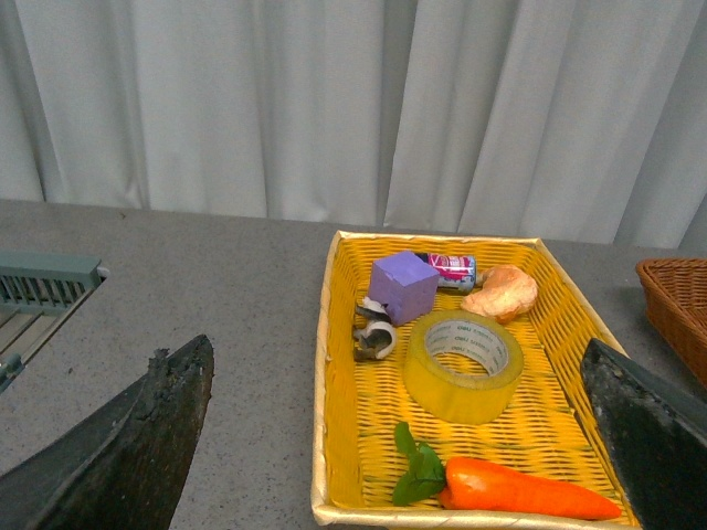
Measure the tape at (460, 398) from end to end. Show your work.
Actual span ≈ 10.3 cm
Edge pixels: (408, 350), (517, 385)
Span in the image = √((517 - 408)² + (385 - 350)²) = 114 px
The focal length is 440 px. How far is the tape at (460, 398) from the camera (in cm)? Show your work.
Distance from the camera = focal length × actual span / span in the image = 440 × 10.3 / 114 = 39.8 cm
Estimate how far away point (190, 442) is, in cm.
8.8
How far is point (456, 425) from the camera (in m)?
0.41
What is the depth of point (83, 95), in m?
0.66
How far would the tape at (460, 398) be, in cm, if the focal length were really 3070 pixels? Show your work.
Distance from the camera = focal length × actual span / span in the image = 3070 × 10.3 / 114 = 277.4 cm
